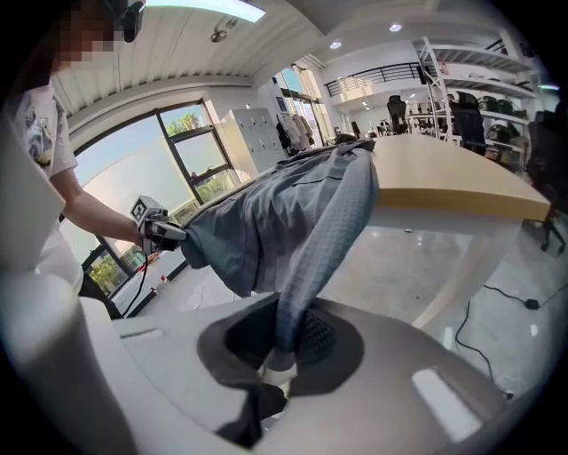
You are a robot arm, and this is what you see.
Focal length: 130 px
Prompt: In terms of distance to the camera, which is greater: the surface at (254, 153) or the surface at (187, 290)?
Response: surface at (254, 153)

Prompt: The surface at (287, 119) vs the surface at (183, 182): is the first one nearer the camera? (yes/no)
Response: No.

Prompt: In the actual world, the surface at (183, 182) is how far from the surface at (167, 186)? (in meters) Just the number.
Response: 0.3

Prompt: What distance is the surface at (167, 186) from the camera at? (in meters) Just the number.
Response: 1.7

Prompt: Depth-wise, which is further back, the surface at (170, 234) or the surface at (224, 142)?
Response: surface at (224, 142)

Prompt: Could you work out the distance between the surface at (224, 142) and the surface at (187, 290)? (in meters) Just the number.
Response: 2.5

